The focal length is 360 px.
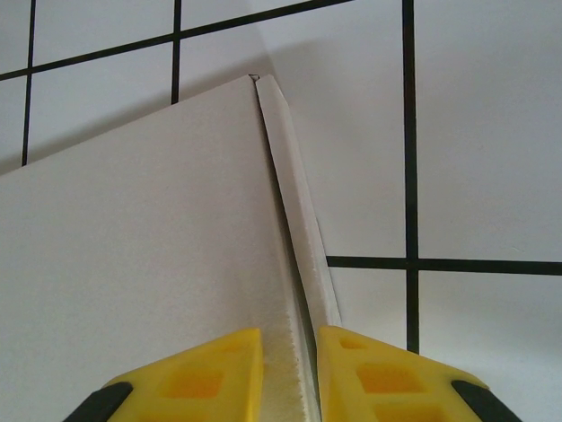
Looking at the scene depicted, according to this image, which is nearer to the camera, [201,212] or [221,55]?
[201,212]

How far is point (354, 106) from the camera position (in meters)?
0.131

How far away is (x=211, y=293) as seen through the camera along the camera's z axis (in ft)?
0.356

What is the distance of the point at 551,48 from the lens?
0.110 meters

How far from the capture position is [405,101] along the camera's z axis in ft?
0.408

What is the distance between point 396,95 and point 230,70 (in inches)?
2.75

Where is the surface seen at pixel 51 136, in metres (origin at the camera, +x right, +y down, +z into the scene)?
(-0.122, -0.040, 0.188)

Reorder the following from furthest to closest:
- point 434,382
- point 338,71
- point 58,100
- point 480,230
point 58,100 → point 338,71 → point 480,230 → point 434,382

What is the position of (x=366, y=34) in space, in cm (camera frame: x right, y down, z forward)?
(3.2, -6.5, 13.1)

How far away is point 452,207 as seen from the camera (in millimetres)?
116

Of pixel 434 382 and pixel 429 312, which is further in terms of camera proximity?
pixel 429 312

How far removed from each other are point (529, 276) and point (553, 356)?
2.4cm

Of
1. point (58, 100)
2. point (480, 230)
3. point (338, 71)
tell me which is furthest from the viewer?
point (58, 100)

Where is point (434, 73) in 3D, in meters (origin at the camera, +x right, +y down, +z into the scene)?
(0.053, -0.047, 0.122)

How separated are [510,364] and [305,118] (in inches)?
4.20

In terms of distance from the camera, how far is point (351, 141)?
0.427 feet

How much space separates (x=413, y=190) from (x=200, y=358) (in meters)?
0.087

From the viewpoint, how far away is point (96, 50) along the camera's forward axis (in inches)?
7.12

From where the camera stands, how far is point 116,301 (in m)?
0.124

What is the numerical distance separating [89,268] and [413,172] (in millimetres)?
122

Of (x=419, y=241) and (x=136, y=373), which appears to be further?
(x=419, y=241)

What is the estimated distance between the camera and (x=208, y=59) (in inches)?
6.12

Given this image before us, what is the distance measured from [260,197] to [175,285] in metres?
0.040
